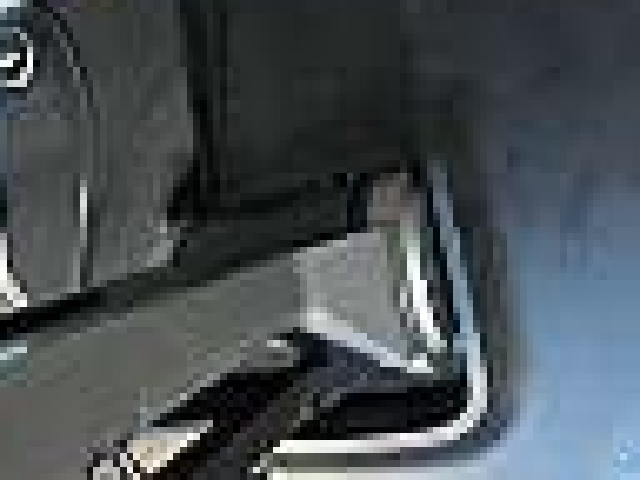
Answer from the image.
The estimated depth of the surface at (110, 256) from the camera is 0.522m.
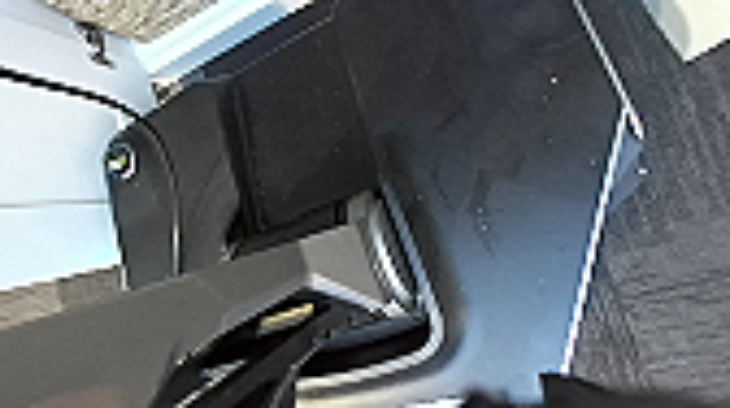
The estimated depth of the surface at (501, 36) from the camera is 0.388m.
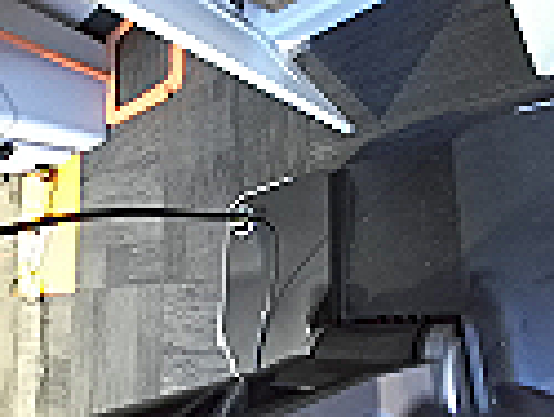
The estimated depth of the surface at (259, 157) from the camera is 1.080m.
